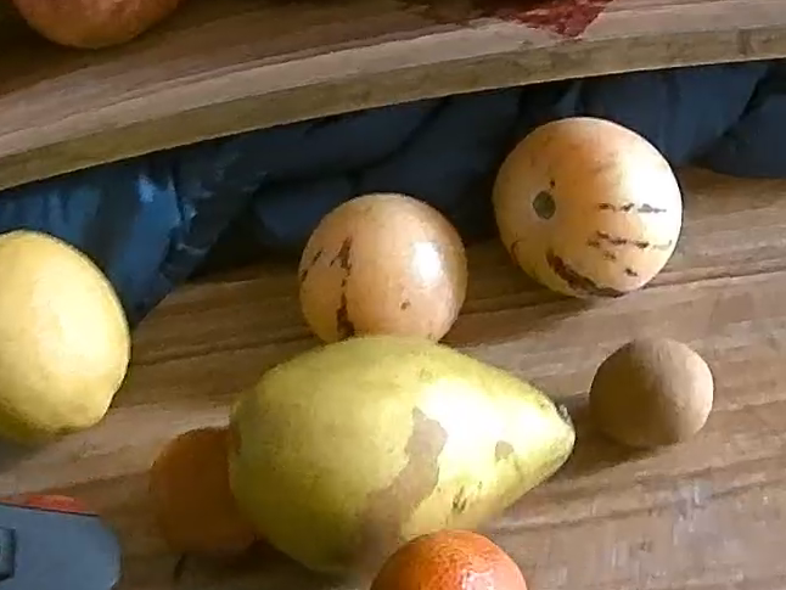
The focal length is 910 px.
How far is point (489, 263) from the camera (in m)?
0.268
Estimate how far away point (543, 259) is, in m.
0.236
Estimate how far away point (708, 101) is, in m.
0.250
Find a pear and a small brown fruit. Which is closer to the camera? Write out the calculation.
Pear: pixel (374, 442), depth ~ 18.0 cm
Small brown fruit: pixel (651, 392), depth ~ 20.7 cm
Comparison: 18.0 < 20.7
Answer: pear
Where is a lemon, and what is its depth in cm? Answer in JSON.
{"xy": [28, 315], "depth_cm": 21.6}
